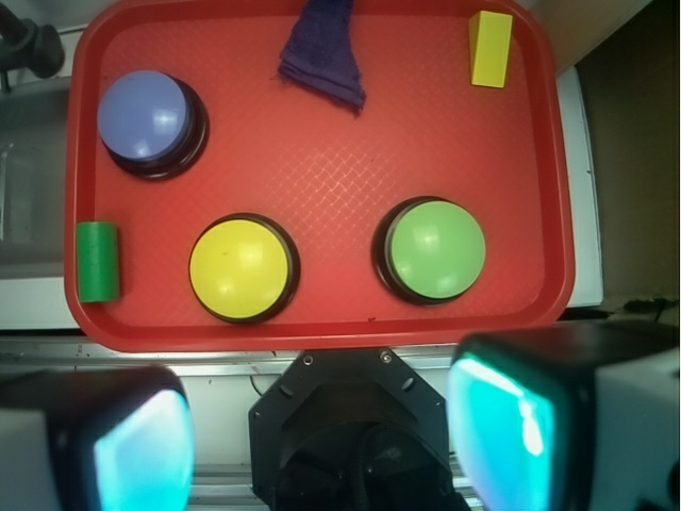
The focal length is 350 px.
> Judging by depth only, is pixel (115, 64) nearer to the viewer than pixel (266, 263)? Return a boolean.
false
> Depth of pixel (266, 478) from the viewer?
0.256 m or so.
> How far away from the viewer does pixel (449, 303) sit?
The depth is 0.285 m.
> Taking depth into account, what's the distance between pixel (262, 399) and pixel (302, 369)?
Estimated: 0.038 m.
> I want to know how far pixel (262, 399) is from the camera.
Roughly 0.260 m.
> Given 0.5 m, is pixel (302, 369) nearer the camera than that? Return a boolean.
true
